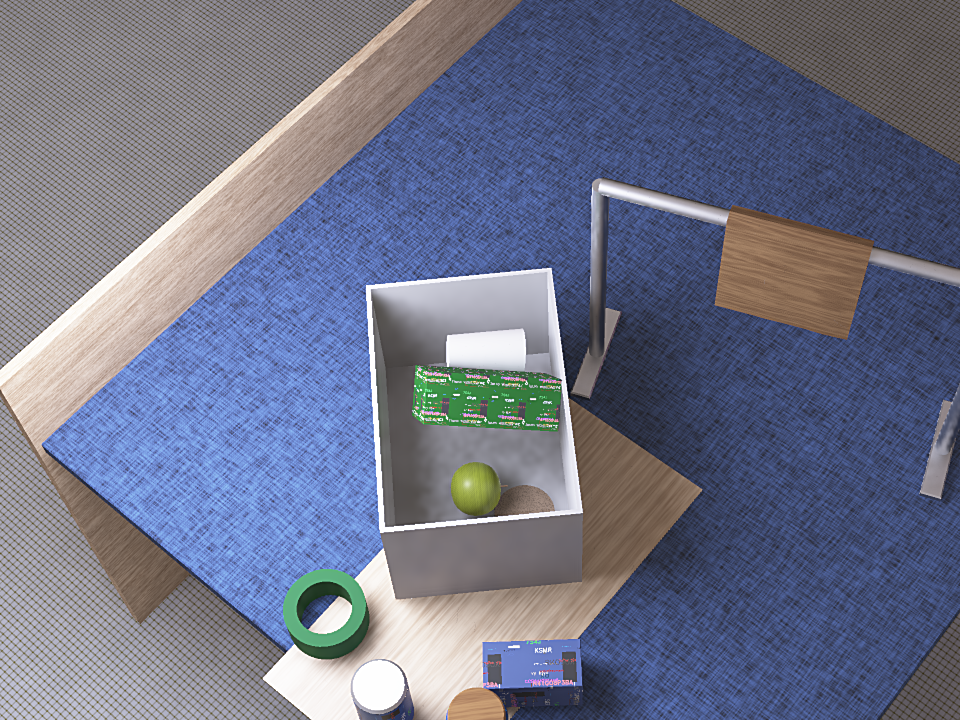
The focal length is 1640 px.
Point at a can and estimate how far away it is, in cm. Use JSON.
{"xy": [381, 691], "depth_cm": 209.4}
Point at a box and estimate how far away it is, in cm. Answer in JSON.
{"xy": [486, 398], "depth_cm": 217.2}
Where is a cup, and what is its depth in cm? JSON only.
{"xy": [487, 350], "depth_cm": 226.3}
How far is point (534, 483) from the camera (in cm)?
235.6
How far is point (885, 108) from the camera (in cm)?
355.8
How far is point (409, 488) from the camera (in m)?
2.361
